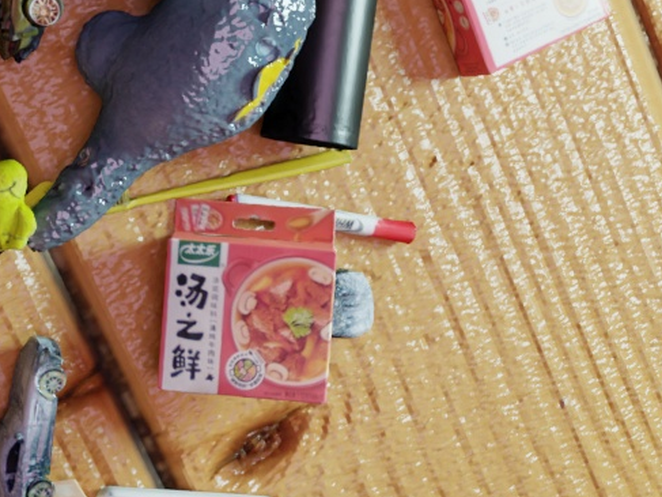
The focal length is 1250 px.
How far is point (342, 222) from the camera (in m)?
0.881
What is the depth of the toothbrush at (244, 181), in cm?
86.2
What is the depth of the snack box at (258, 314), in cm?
83.5
